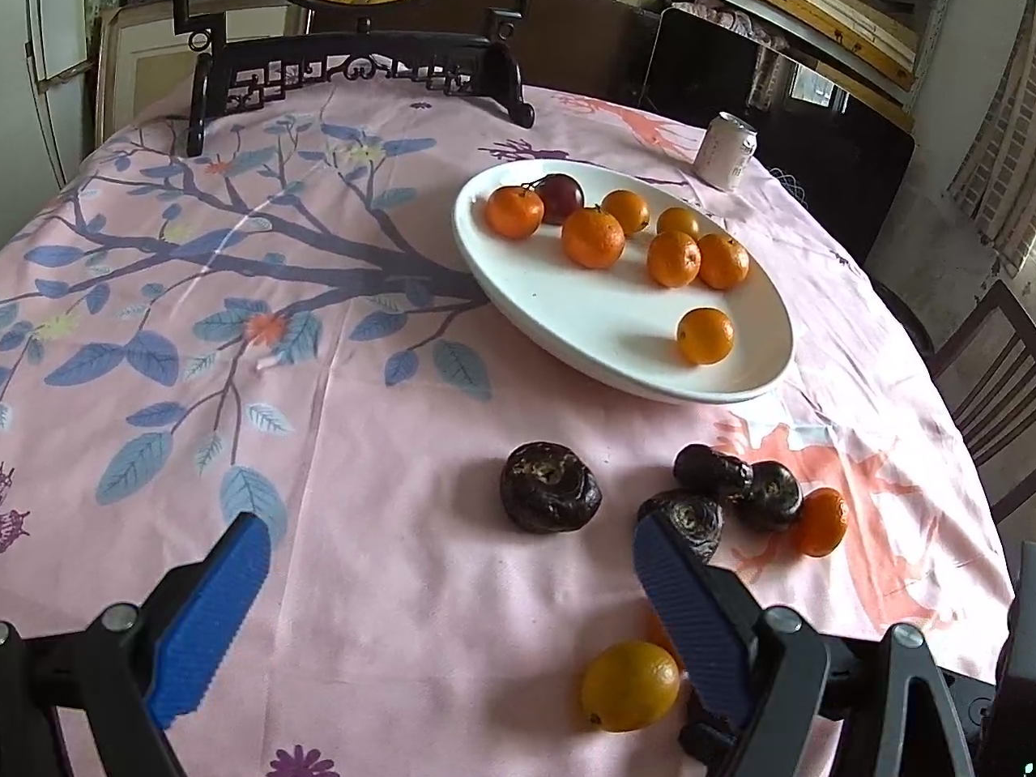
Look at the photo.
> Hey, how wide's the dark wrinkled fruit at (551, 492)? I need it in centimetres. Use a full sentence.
Measured across, the dark wrinkled fruit at (551, 492) comes to 4.3 centimetres.
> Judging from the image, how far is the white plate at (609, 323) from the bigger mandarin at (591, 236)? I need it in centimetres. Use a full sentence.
The white plate at (609, 323) and the bigger mandarin at (591, 236) sit about 6.2 centimetres from each other.
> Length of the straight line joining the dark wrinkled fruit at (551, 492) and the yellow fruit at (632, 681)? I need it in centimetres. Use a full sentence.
Measured point to point, the dark wrinkled fruit at (551, 492) and the yellow fruit at (632, 681) are 8.7 centimetres apart.
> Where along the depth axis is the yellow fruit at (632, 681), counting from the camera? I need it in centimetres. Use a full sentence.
Looking through the camera, the yellow fruit at (632, 681) is about 14.3 centimetres away.
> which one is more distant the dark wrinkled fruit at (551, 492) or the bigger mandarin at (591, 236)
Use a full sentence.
Of the dark wrinkled fruit at (551, 492) and the bigger mandarin at (591, 236), the camera is farther from the bigger mandarin.
